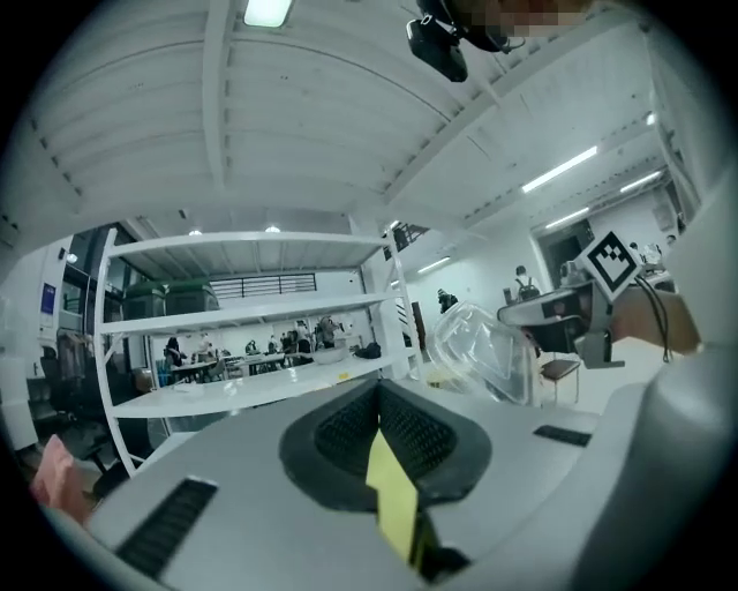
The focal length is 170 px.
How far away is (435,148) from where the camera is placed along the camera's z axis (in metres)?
1.420

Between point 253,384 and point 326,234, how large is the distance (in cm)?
106.4

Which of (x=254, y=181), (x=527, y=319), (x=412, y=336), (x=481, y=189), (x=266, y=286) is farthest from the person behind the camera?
(x=266, y=286)

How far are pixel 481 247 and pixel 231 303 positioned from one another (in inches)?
318.74

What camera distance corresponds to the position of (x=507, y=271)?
140.30 inches

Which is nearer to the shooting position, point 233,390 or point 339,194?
point 233,390

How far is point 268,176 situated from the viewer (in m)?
1.459

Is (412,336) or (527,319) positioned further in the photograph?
(412,336)

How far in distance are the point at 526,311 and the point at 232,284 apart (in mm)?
7306

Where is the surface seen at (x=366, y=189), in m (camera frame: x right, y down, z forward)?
(-0.071, -1.372, 2.059)

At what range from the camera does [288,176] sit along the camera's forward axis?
5.073 ft

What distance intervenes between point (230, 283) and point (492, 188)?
7.796 metres

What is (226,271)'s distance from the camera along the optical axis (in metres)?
1.147

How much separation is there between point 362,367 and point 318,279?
6520 millimetres

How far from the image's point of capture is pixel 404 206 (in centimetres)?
239.6

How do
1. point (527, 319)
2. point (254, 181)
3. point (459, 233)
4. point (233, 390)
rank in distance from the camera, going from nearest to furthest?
point (527, 319) < point (233, 390) < point (254, 181) < point (459, 233)

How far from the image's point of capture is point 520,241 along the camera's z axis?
3234 millimetres

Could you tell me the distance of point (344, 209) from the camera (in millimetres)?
1985

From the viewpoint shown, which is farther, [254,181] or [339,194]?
[339,194]

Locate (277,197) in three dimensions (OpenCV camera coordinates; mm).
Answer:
(-971, -1006, 1532)

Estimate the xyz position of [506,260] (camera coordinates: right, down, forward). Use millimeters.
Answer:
(3263, -851, 3555)

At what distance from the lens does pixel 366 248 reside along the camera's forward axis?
1384 mm

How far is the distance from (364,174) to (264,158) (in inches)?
43.12
